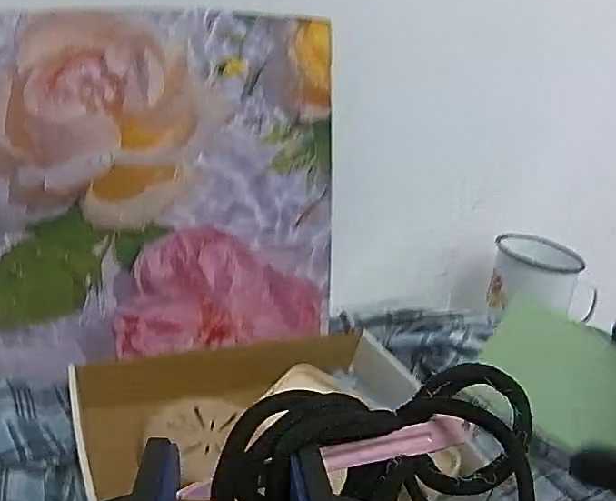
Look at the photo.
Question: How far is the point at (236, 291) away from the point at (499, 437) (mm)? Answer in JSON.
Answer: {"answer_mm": 339}

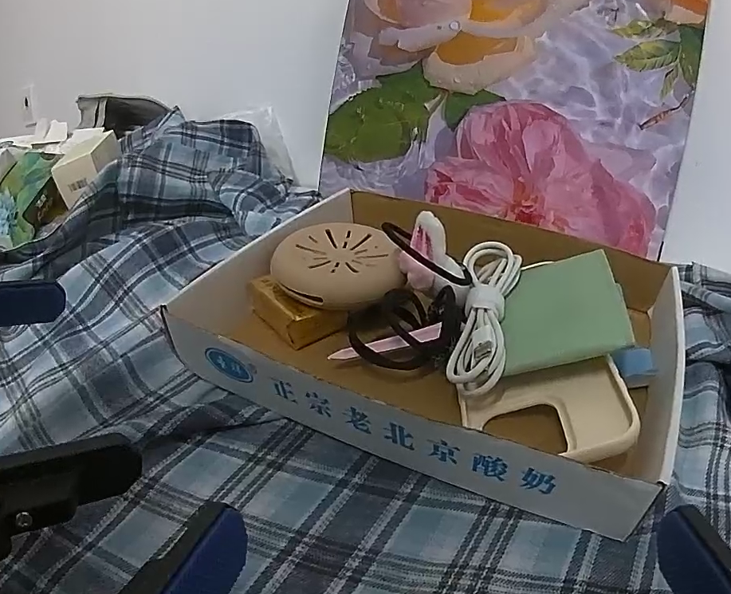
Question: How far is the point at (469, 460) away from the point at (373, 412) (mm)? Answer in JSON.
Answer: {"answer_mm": 41}

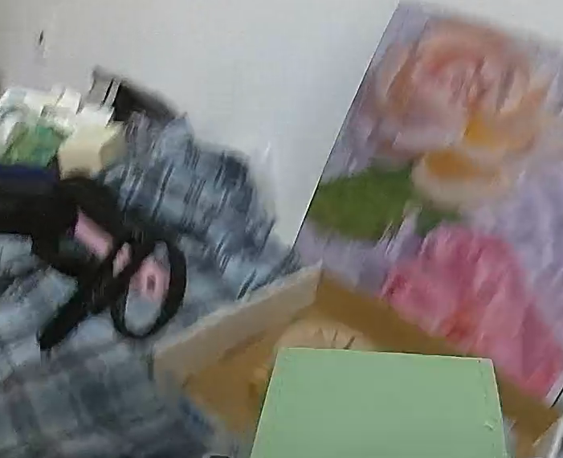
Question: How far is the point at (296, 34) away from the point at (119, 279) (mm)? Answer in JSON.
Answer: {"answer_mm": 476}

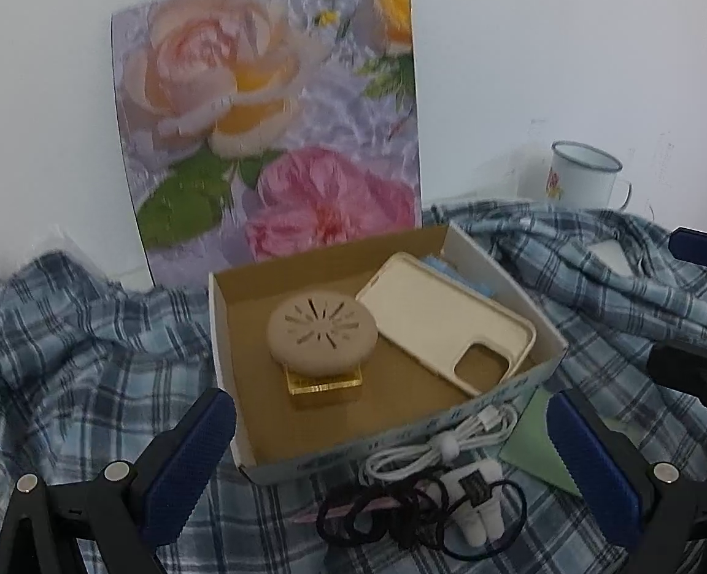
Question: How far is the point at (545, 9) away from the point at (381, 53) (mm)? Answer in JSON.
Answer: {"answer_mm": 285}

